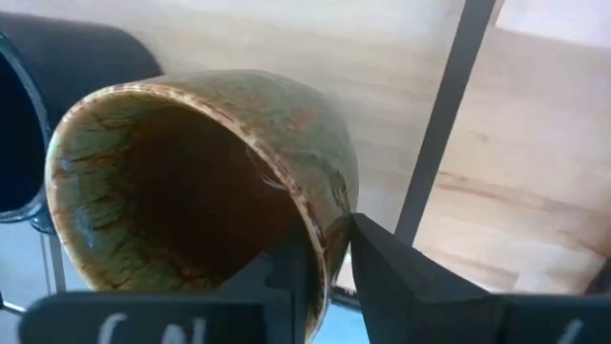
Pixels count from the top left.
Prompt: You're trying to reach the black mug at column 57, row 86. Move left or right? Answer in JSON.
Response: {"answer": "left"}

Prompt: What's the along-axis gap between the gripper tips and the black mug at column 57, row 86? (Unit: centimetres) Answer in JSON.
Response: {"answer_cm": 4.1}

